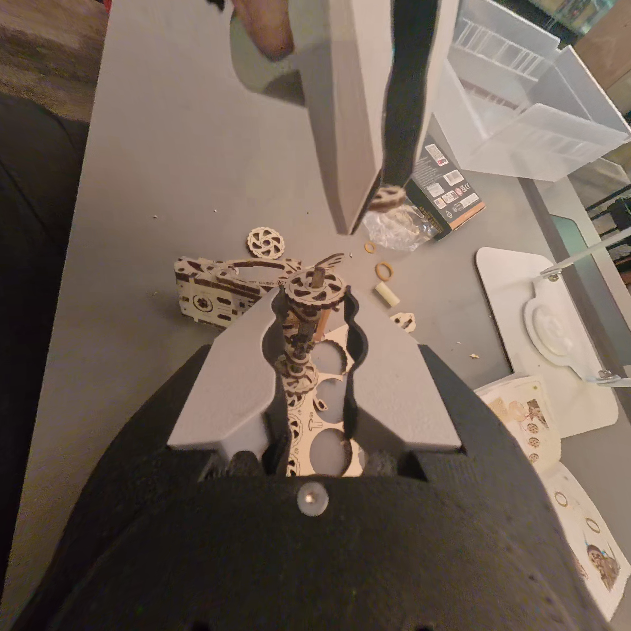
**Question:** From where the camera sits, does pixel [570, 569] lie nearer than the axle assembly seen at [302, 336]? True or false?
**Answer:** True

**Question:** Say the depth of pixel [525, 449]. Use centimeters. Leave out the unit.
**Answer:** 23.7

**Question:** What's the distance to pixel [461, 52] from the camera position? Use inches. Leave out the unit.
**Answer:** 16.5

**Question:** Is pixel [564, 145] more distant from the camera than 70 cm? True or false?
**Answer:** False

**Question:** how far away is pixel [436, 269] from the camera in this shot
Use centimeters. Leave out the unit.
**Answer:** 29.8

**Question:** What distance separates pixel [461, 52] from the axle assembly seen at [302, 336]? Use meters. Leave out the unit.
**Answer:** 0.555

